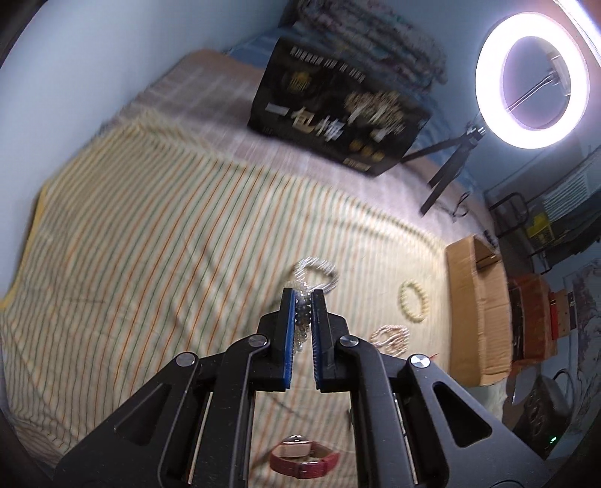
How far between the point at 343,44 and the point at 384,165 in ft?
2.655

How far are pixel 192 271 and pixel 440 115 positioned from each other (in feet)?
4.491

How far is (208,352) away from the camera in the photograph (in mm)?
173

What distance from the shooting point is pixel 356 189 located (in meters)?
0.339

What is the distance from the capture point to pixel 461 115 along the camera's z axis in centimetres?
125.6

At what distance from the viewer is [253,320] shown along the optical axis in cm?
20.3

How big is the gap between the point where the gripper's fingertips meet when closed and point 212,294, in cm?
10.5

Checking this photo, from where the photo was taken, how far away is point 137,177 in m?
0.202

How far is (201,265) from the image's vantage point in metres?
0.201

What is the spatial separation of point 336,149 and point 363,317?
23.6 cm

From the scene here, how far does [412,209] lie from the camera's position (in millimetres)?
387

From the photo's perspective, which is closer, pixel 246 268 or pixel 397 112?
pixel 246 268

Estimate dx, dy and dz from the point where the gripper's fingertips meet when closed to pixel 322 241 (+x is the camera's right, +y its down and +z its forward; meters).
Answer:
(0.026, -0.029, 0.140)

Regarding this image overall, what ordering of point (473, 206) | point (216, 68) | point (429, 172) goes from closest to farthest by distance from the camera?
point (216, 68) → point (429, 172) → point (473, 206)

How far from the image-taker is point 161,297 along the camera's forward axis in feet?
0.571

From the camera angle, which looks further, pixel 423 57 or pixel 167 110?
pixel 423 57

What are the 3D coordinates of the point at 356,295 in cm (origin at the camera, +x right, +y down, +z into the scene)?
(6.5, 6.9, 26.0)

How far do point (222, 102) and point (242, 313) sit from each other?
0.309 m

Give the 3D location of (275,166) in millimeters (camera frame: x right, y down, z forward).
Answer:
(-33, -92, 292)

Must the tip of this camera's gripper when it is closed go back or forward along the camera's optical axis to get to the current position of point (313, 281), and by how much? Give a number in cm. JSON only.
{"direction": "forward", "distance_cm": 11.5}

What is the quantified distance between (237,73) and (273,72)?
0.632ft

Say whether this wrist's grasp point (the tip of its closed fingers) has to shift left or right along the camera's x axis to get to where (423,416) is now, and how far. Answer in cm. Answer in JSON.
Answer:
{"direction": "right", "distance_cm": 3.3}

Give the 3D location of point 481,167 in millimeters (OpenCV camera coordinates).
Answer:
(1641, -628, 1562)

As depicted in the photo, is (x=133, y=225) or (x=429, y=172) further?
(x=429, y=172)

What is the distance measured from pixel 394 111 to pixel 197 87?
315 millimetres

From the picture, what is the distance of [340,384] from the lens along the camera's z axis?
0.066 metres

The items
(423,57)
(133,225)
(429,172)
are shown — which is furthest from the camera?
(423,57)
